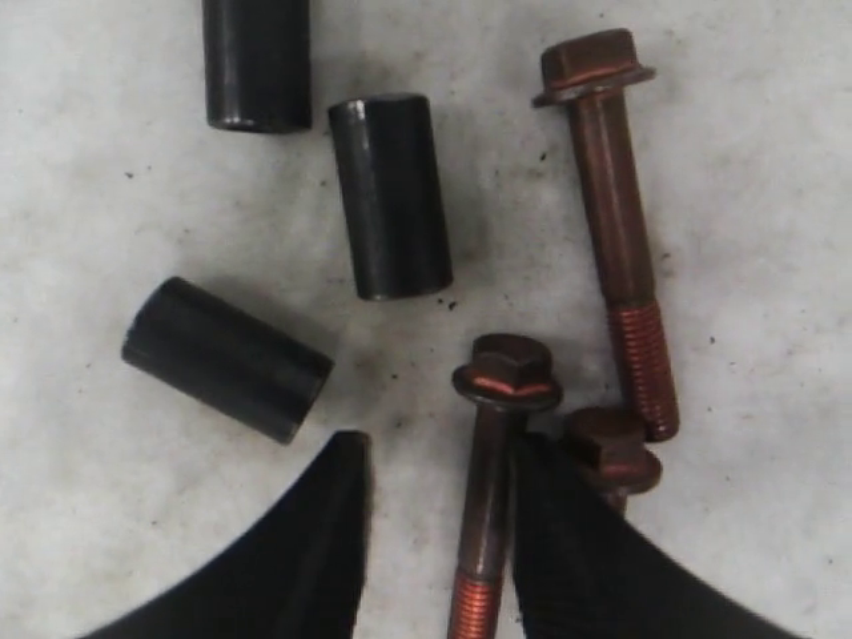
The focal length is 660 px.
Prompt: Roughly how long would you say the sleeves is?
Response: around 3 cm

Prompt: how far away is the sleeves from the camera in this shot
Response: It's 11 cm away.

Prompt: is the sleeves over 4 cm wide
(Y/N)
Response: N

